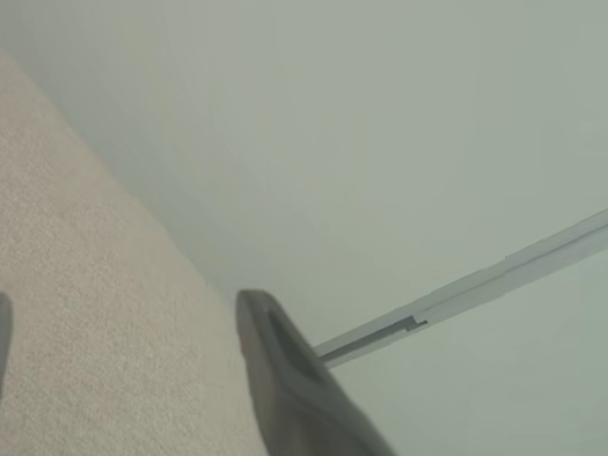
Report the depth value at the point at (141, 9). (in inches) Somewhere near 27.4 in.
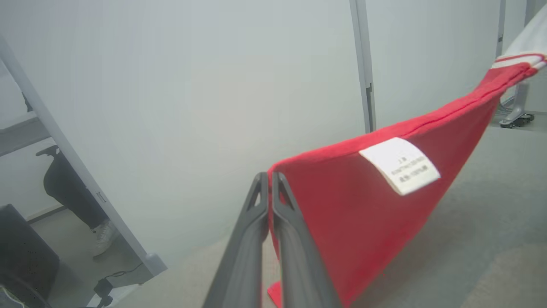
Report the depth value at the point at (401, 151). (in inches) Somewhere near 4.0 in.
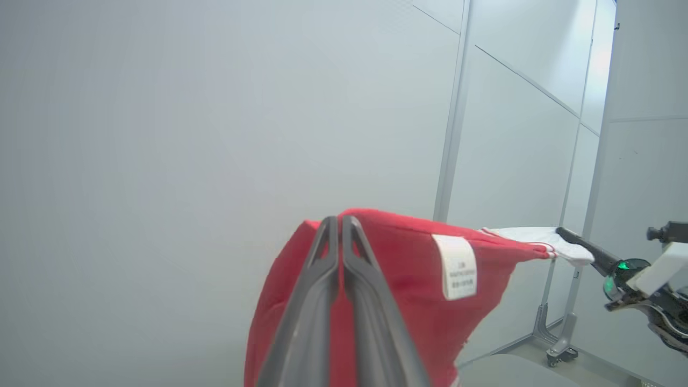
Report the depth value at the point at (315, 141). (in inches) Somewhere near 20.3 in.
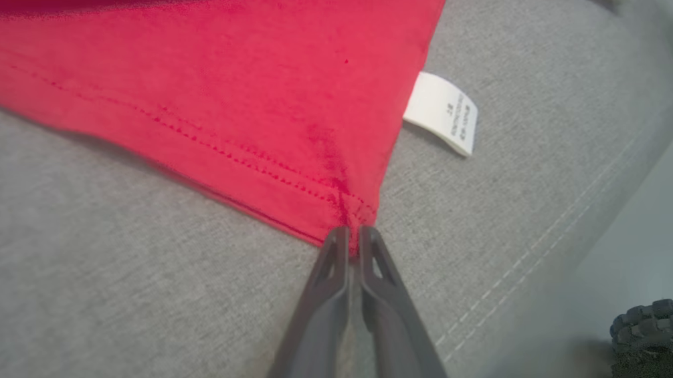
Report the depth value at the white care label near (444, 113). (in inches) Somewhere near 5.0 in.
